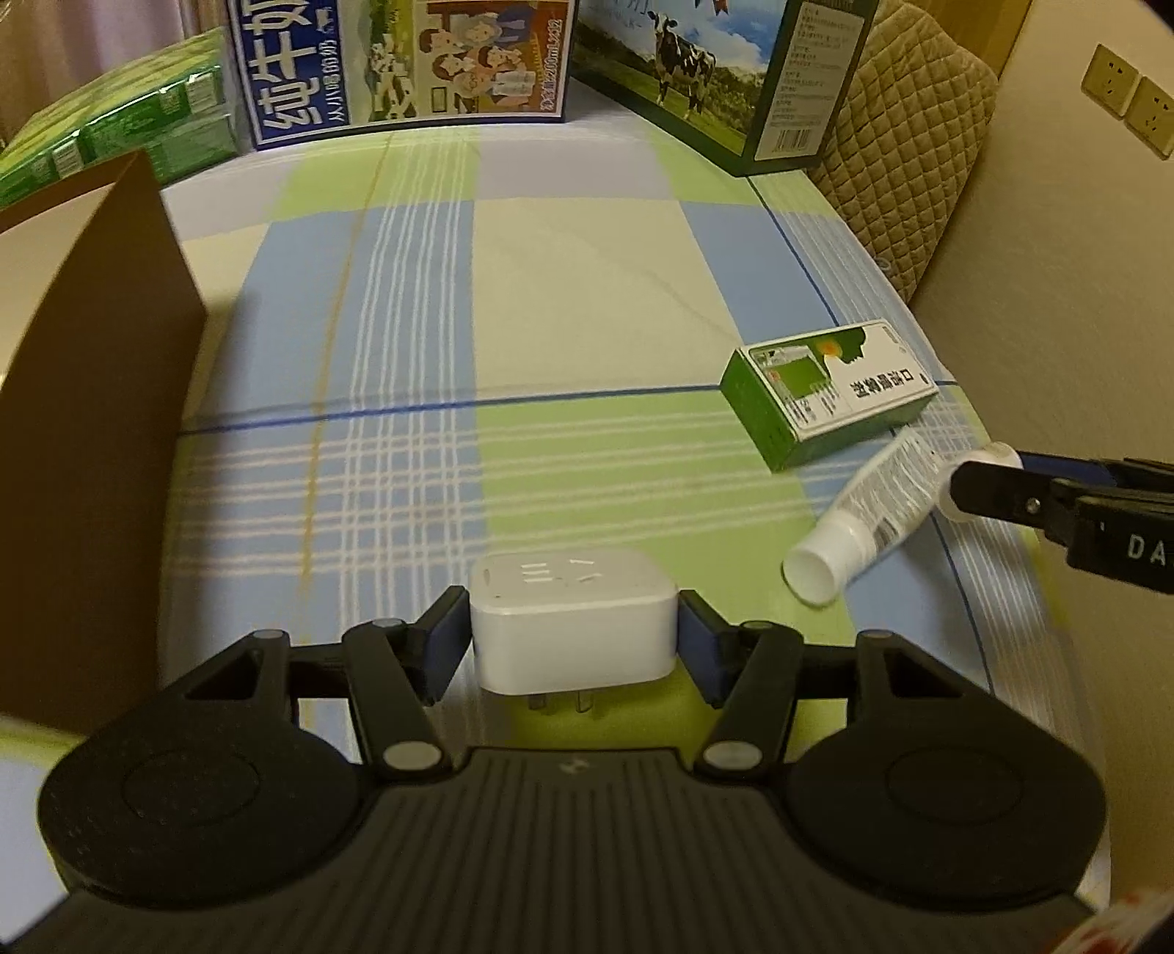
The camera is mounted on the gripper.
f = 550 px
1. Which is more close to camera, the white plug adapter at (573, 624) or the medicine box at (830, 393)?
The white plug adapter, it seems.
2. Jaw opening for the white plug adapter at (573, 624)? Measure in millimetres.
Roughly 51 millimetres.
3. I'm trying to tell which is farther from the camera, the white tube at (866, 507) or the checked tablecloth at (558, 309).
The checked tablecloth sits farther back.
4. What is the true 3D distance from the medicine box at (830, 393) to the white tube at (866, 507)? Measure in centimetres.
It comes to 5.7 centimetres.
